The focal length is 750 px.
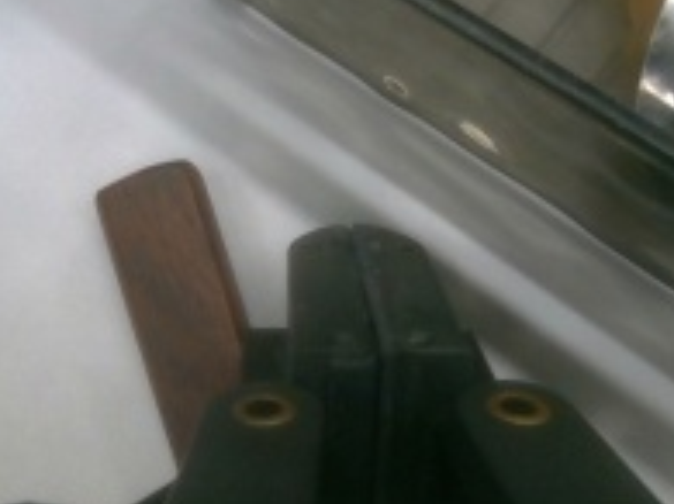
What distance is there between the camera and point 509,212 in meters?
0.118

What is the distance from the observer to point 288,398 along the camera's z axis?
6.9 centimetres

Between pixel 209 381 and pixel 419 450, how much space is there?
33 millimetres

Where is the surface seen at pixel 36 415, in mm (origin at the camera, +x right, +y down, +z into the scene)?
(-45, 25, 110)

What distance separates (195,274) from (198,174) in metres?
0.017

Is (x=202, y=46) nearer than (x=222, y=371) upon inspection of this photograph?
No

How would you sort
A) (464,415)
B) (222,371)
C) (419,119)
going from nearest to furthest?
(464,415) → (222,371) → (419,119)

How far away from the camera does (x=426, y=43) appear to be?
101 mm

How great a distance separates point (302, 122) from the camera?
124 millimetres

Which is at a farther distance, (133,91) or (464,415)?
(133,91)

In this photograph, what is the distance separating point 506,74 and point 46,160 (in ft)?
0.247

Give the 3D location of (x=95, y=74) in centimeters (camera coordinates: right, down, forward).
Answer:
(-4.2, -3.1, 12.7)

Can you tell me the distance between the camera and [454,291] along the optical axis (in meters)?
0.115

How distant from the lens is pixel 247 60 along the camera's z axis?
0.127 metres

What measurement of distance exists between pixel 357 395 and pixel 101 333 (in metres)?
0.055

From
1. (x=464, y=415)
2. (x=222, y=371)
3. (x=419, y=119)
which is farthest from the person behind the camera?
(x=419, y=119)

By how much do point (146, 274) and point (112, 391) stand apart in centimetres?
2.0

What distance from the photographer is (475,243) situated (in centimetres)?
11.7

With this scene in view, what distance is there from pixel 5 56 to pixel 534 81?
0.091 meters

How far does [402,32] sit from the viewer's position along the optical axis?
103 mm

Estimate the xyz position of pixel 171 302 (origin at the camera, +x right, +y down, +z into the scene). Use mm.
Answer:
(-23, 7, 104)

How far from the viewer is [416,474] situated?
0.076 meters
